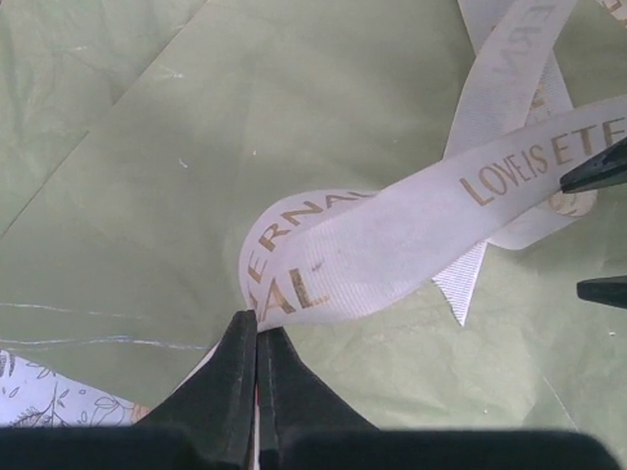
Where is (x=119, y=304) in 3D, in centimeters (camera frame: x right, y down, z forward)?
(-7.5, 2.7, 20.9)

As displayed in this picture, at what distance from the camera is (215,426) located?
74mm

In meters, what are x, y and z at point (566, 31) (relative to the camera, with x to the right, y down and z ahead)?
(0.080, -0.065, 0.186)

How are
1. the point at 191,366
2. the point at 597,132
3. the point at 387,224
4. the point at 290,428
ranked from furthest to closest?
the point at 191,366 → the point at 597,132 → the point at 387,224 → the point at 290,428

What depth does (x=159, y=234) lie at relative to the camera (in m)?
0.20

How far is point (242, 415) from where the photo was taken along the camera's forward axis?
82 millimetres

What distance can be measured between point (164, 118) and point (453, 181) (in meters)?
0.10

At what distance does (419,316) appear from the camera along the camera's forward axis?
21.1 centimetres

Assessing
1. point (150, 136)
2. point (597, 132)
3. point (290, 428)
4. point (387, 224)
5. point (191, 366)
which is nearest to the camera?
point (290, 428)

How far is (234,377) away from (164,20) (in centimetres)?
14.4

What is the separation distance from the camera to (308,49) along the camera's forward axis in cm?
19.7

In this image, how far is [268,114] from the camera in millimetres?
199

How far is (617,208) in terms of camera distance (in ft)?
0.64

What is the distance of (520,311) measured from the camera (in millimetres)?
210

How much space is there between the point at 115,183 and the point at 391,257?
11.4cm

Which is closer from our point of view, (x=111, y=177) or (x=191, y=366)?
(x=111, y=177)

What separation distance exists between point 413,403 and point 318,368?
4.0cm

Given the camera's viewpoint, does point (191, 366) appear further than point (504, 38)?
Yes

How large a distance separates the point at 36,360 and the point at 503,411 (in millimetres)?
192

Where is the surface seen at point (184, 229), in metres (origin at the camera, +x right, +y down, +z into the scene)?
(-0.048, -0.002, 0.201)

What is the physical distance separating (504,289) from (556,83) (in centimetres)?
7.3

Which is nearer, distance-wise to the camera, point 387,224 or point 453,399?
point 387,224

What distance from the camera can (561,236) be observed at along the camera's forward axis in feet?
0.65
